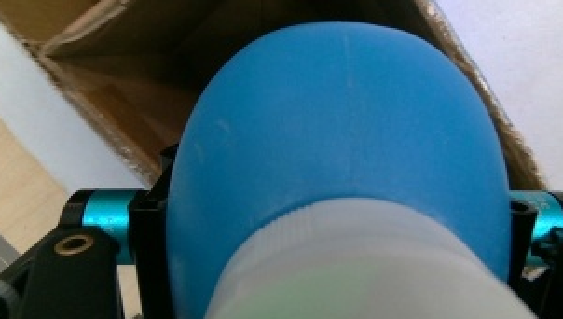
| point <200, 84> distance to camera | 26.4cm. |
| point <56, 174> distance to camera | 30.1cm. |
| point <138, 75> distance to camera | 16.8cm. |
